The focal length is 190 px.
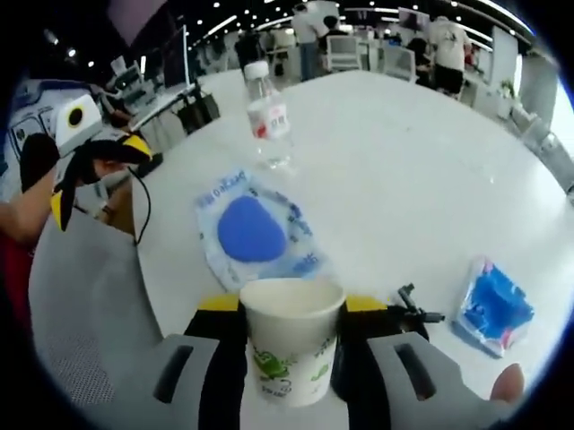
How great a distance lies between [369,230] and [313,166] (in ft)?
0.482

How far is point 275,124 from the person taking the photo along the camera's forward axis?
25.6 cm

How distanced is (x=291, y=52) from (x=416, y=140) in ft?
13.667

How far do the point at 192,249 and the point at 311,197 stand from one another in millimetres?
188

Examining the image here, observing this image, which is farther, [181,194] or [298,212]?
[181,194]

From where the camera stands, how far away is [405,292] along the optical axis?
15.2 centimetres

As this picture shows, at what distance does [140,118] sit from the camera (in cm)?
44.1

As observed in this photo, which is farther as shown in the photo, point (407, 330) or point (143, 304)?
point (143, 304)

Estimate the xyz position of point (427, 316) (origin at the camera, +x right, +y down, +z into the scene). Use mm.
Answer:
(132, 103, 128)

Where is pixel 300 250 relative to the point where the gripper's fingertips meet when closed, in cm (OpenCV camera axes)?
(-0.1, -1.2, 8.1)

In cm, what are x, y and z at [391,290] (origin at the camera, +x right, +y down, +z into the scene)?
(10.7, 8.5, 17.0)

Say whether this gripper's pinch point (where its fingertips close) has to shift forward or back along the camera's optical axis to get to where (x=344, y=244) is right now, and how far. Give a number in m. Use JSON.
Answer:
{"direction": "forward", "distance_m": 0.089}

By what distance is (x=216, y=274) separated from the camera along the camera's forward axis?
0.215 m

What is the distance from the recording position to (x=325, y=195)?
268mm

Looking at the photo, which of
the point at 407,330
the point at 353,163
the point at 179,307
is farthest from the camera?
the point at 353,163

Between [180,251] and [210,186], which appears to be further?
[210,186]

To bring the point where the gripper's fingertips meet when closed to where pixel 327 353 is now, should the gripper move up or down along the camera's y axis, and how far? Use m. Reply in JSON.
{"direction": "down", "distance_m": 0.022}

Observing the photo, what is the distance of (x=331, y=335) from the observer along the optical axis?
0.080 metres

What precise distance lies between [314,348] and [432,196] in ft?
0.901

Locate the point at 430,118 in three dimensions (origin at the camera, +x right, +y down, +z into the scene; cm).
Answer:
(40.3, -26.7, 39.0)

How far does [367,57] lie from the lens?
93.01 inches

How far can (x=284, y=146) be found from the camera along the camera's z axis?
298mm

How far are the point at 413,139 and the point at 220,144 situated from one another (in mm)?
451

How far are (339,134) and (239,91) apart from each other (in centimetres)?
189.5

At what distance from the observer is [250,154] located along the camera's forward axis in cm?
36.8

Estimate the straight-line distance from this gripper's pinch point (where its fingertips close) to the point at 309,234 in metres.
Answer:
0.099

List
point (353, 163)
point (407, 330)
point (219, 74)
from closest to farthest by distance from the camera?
point (407, 330) → point (353, 163) → point (219, 74)
